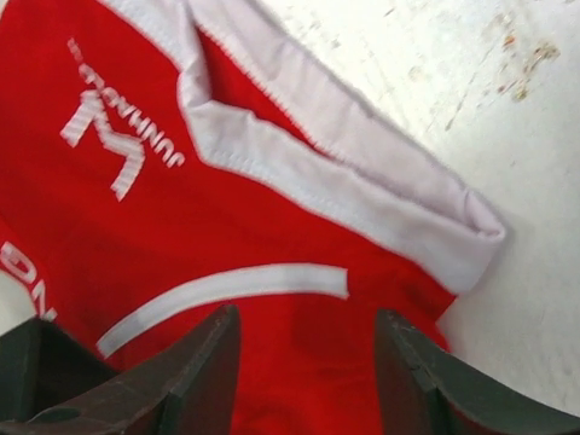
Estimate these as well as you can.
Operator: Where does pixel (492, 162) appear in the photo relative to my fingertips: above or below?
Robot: Above
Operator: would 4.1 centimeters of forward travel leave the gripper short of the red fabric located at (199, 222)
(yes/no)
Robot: Yes
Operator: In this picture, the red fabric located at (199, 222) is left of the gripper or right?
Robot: Left!
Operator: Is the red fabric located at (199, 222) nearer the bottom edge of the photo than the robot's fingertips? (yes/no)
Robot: No
